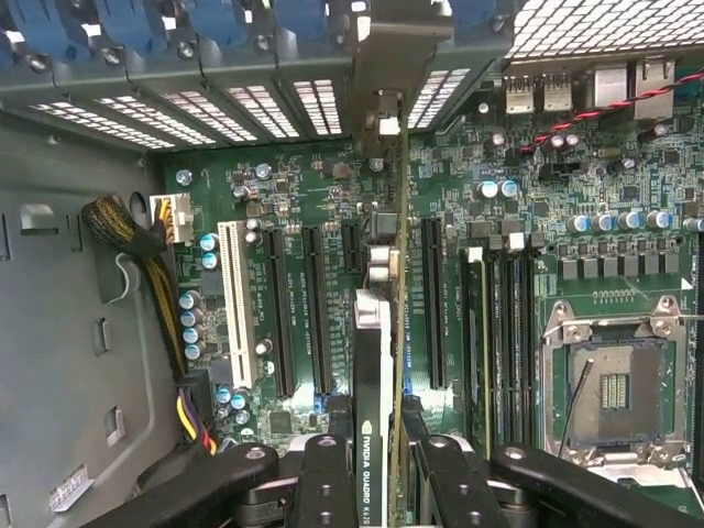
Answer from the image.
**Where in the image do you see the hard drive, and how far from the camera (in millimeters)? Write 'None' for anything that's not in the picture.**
None

**what is distance of the motherboard near (320, 180) to the camera
Give it in millimeters. Number only. Write 'None' for anything that's not in the picture.**
224

